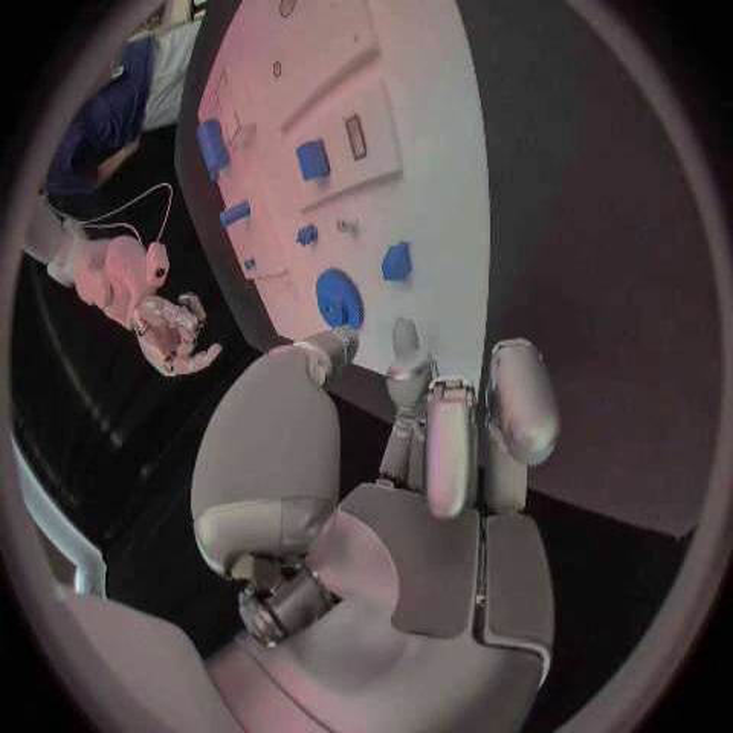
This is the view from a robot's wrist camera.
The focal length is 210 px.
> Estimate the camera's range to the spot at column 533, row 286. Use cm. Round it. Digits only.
10
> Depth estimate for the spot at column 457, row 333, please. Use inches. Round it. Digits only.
6
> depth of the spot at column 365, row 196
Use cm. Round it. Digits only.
13
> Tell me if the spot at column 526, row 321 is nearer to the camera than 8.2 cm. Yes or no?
No.
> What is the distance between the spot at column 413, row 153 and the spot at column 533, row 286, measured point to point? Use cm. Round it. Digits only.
10
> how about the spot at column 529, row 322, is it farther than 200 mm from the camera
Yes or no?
No.
